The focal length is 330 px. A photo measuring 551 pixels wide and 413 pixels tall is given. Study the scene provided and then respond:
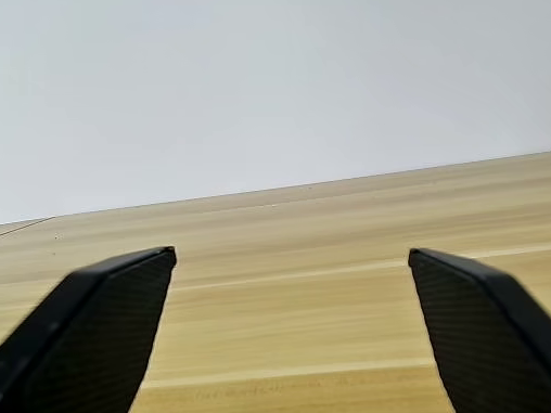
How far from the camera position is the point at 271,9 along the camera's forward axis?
0.512m

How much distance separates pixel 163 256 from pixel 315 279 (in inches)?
8.27

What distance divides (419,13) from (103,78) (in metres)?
0.509

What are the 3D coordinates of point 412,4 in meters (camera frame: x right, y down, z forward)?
(0.208, -0.305, 0.500)

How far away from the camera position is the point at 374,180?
572mm

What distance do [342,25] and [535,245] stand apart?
40.7 cm

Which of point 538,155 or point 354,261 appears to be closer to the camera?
point 354,261

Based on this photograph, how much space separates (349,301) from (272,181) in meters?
0.367

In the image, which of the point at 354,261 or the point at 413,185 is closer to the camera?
the point at 354,261

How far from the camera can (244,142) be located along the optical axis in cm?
56.9

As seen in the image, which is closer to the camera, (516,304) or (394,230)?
(516,304)

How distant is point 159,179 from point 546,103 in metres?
0.667

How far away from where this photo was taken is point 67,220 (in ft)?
2.078

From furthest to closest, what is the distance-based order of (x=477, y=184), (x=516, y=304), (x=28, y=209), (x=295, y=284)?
(x=28, y=209), (x=477, y=184), (x=295, y=284), (x=516, y=304)

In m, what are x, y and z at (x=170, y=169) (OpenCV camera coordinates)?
(-0.185, -0.065, 0.592)

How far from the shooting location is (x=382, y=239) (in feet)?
1.145

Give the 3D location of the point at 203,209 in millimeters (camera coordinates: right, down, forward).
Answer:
(-124, 6, 571)

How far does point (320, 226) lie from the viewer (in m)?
0.419

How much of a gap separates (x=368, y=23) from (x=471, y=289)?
0.543 metres

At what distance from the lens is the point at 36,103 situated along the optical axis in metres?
0.575

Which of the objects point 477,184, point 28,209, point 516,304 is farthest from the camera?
point 28,209

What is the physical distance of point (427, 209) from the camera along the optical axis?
0.418m

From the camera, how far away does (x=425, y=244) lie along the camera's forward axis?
322 millimetres
